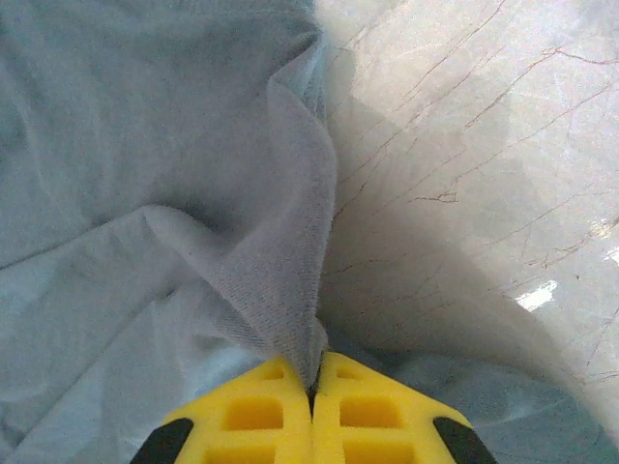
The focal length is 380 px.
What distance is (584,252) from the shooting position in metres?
0.151

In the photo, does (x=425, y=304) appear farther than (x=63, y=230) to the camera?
No

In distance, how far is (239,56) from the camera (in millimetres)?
178

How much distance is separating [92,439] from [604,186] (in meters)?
0.362

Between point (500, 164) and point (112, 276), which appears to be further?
point (112, 276)

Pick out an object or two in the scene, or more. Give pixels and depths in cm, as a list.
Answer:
- t-shirt (146, 145): 21.1 cm

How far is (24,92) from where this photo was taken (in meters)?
0.227

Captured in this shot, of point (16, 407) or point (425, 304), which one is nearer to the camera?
point (425, 304)

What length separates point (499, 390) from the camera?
0.562ft

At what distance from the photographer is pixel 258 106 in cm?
18.2

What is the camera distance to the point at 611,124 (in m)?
0.136

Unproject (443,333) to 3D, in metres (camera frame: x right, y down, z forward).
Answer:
(0.067, 0.049, 0.183)

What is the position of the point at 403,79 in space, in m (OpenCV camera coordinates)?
(0.041, -0.064, 0.157)

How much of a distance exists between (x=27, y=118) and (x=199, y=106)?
0.404ft

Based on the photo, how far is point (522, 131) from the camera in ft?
0.482

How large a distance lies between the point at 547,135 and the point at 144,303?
0.758 feet

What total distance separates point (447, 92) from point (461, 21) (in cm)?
2.6

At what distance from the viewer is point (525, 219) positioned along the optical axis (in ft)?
0.510
